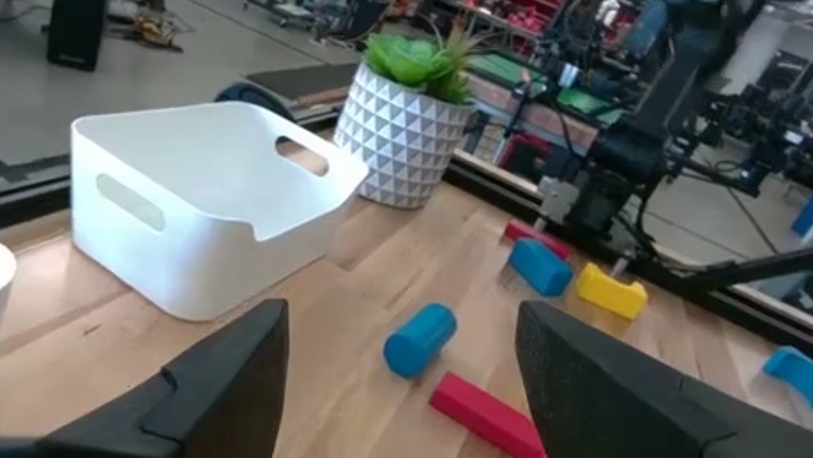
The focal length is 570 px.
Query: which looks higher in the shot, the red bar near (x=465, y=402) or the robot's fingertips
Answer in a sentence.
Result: In the shot, the robot's fingertips appear higher than the red bar near (x=465, y=402).
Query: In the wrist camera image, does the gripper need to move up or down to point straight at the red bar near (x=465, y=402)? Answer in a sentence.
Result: Move the hand down.
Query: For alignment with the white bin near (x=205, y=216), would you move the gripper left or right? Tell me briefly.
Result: Left.
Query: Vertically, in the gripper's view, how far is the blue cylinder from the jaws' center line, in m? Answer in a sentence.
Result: Move 0.144 m down.
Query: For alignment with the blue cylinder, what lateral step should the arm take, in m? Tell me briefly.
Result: Maybe 0.024 m right.
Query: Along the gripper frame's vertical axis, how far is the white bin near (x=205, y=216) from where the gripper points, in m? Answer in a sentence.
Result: It's 0.045 m down in the gripper's frame.
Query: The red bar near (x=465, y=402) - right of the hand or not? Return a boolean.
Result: True
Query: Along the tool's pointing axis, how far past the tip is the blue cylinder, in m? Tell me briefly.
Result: 0.232 m in the pointing direction.
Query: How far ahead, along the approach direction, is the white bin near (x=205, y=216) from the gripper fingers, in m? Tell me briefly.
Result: About 0.202 m along the axis.
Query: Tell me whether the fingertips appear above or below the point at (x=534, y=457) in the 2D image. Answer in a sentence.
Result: In the 2D image, the fingertips are above the point at (x=534, y=457).
